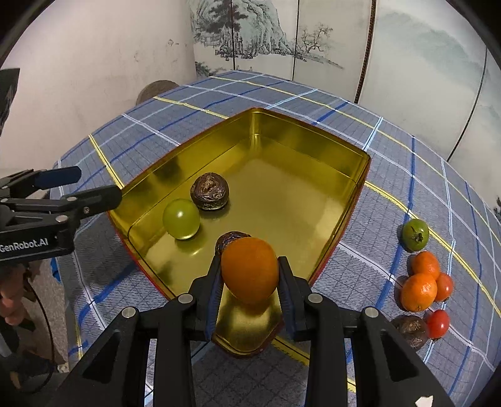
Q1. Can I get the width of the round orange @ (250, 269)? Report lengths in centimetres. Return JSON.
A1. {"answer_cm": 3.1}

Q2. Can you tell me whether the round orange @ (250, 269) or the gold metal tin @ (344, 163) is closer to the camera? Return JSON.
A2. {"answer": "round orange"}

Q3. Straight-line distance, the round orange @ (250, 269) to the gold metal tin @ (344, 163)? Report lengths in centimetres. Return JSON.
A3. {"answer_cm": 19.5}

